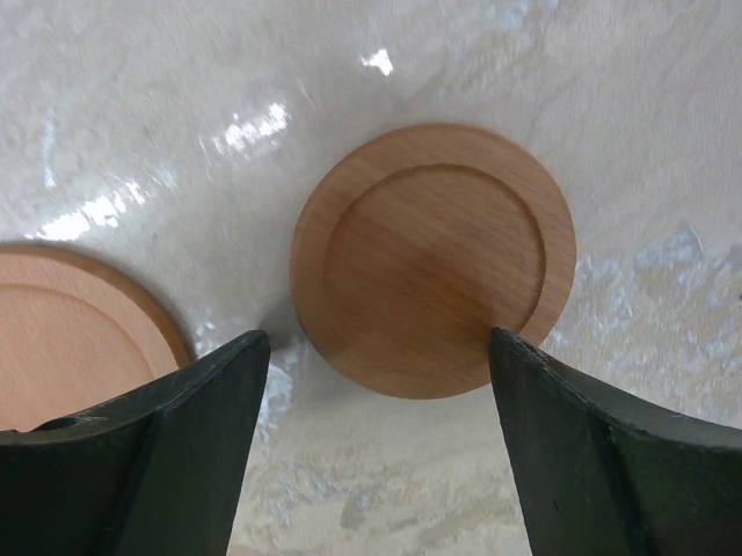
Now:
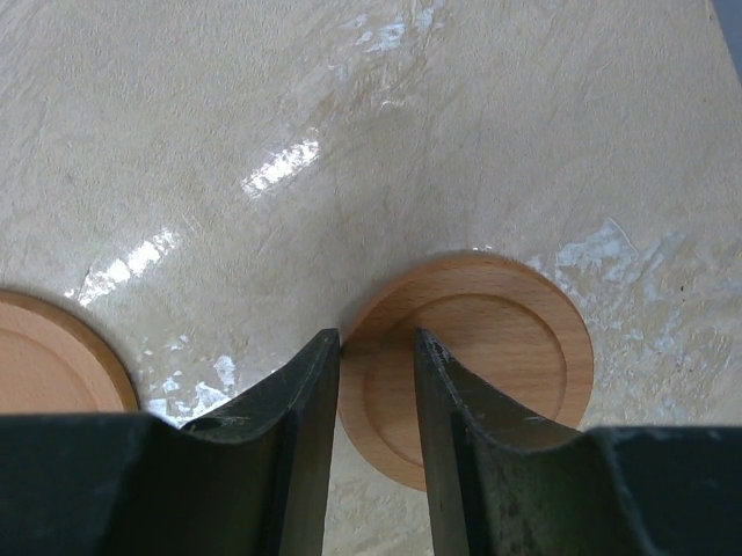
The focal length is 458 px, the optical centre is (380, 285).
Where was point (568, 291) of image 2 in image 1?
[638, 292]
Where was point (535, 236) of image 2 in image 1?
[617, 236]
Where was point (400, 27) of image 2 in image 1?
[524, 7]
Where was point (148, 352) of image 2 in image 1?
[211, 326]
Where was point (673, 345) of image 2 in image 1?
[721, 350]
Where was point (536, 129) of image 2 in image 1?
[637, 129]
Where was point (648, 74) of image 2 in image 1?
out of view
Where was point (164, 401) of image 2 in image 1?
hidden
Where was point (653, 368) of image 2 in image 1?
[700, 370]
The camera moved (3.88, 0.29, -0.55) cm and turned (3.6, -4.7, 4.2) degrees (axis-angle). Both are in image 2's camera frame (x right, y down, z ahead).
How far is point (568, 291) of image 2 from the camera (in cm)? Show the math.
In image 1: (638, 292)
Lens distortion: small
With the camera's turn undone = (638, 292) rotated by (-3.6, 4.7, -4.2) degrees = (691, 301)
Disparity in x = 691 - 568 = 123 px
Pixels from centre = 691 - 380 = 311 px
Depth = (focal length * move right - pixels from centre * move ahead) / disparity = (458 * 3.88 - 311 * (-0.55)) / 123 = (1777.04 - (-171.05)) / 123 = 1948.09 / 123 = 15.8 cm
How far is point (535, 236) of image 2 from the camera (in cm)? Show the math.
In image 1: (617, 236)
Lens distortion: small
With the camera's turn undone = (617, 236) rotated by (-3.6, 4.7, -4.2) degrees = (662, 244)
Disparity in x = 662 - 535 = 127 px
Pixels from centre = 662 - 380 = 282 px
Depth = (focal length * move right - pixels from centre * move ahead) / disparity = (458 * 3.88 - 282 * (-0.55)) / 127 = (1777.04 - (-155.1)) / 127 = 1932.14 / 127 = 15.2 cm
